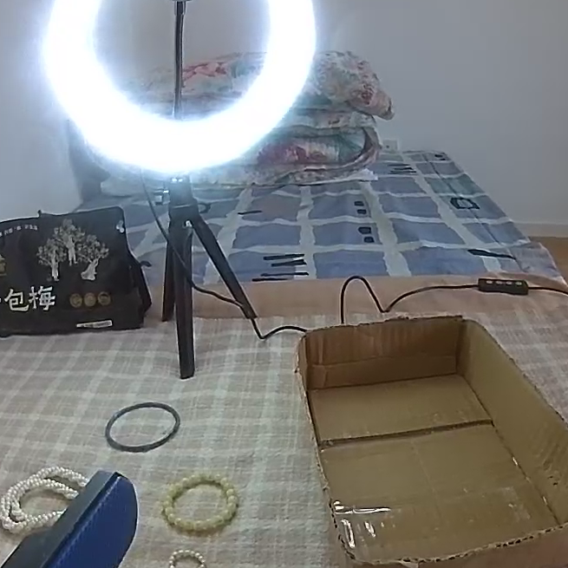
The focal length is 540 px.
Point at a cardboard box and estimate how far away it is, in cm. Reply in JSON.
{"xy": [451, 470], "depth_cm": 40.4}
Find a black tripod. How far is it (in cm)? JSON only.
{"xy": [186, 220], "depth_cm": 53.3}
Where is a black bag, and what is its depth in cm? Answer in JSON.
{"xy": [42, 275], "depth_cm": 57.4}
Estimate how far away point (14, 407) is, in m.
0.47
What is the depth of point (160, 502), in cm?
37.6
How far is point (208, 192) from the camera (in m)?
1.21
